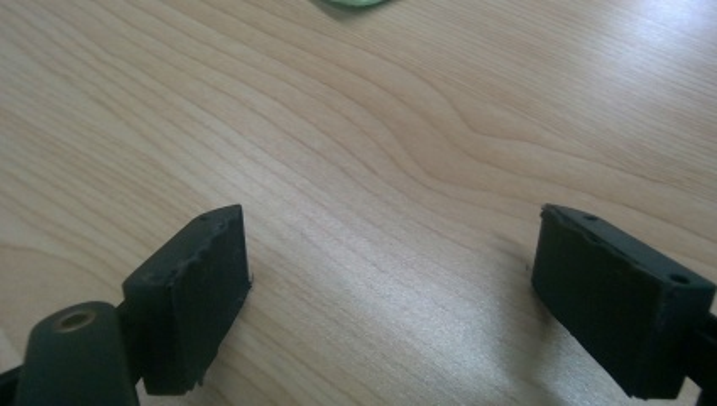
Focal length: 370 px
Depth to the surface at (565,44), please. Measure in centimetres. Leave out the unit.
14.9
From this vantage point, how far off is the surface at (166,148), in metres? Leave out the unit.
0.126
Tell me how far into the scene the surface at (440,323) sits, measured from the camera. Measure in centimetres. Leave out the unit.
9.9
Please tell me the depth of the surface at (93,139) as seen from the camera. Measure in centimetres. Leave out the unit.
12.8
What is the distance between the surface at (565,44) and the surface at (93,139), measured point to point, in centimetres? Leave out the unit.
18.4
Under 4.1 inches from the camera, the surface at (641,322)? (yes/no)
Yes.
